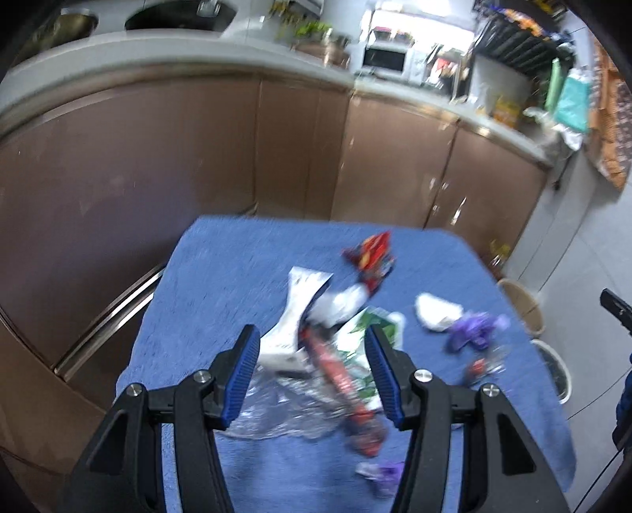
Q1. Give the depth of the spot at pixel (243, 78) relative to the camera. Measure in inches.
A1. 13.8 in

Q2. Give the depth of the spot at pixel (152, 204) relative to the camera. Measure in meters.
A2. 0.315 m

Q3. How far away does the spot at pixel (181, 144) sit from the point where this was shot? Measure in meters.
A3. 0.317 m

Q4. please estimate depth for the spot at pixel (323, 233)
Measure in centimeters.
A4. 43.6 cm

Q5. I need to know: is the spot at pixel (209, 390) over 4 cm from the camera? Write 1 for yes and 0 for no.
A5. 1

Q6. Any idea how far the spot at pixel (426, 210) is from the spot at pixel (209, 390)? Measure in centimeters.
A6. 108.8 cm

